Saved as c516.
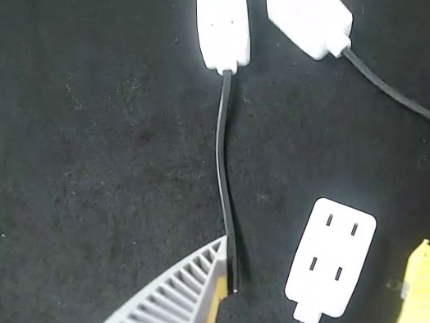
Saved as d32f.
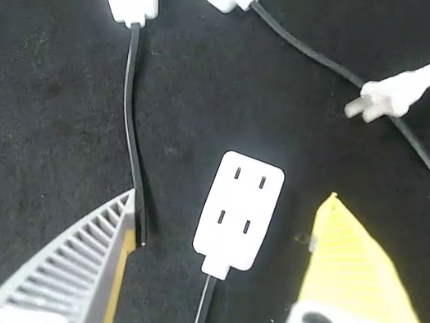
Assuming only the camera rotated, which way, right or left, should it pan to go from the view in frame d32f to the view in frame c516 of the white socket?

left

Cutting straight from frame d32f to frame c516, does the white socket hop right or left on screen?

right

